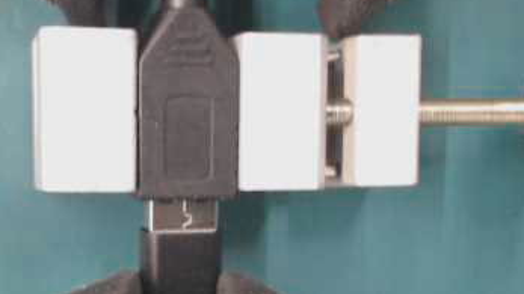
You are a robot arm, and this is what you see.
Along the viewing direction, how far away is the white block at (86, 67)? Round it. Around 16 cm.
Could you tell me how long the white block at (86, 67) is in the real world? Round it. Roughly 3 cm at its longest.
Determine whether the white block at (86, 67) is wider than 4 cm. no
